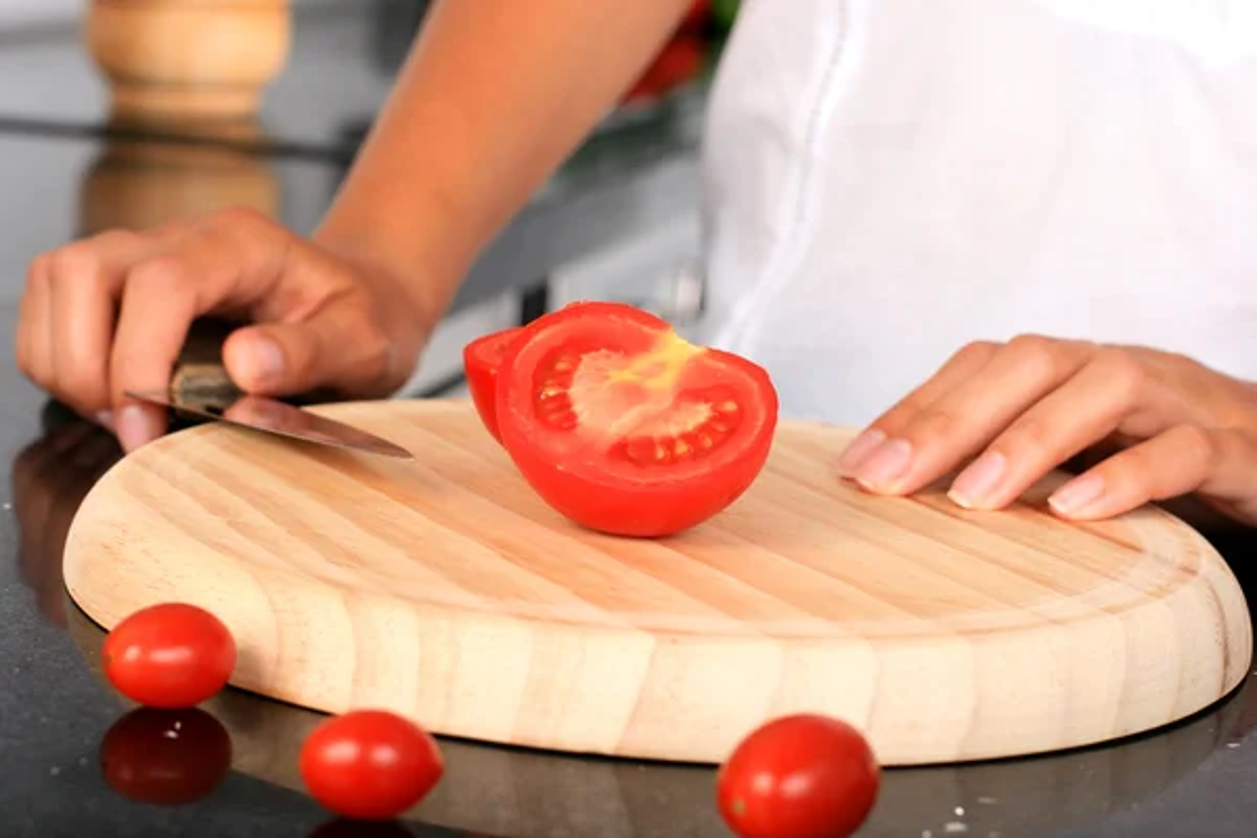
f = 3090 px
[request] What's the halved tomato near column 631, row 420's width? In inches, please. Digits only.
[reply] 2.8
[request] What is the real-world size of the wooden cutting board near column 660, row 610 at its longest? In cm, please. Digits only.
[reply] 28.4
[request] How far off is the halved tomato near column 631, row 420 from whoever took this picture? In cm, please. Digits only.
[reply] 78.2
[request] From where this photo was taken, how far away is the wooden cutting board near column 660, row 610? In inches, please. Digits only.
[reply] 28.7
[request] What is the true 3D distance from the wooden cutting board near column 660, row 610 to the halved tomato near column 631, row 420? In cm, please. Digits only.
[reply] 6.9
